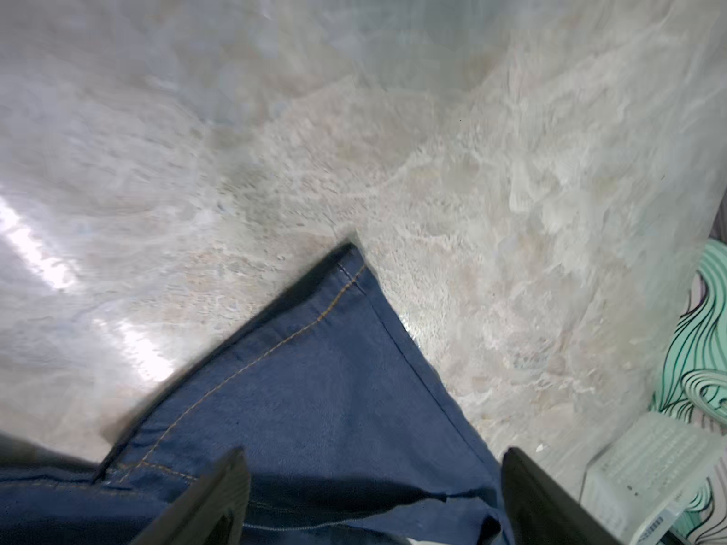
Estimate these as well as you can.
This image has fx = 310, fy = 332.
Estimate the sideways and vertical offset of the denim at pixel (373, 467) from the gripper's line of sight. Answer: 0.2 centimetres to the left and 15.7 centimetres down to line up with the denim at pixel (373, 467).
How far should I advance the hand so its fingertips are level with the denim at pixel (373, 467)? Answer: It's 10.3 centimetres.
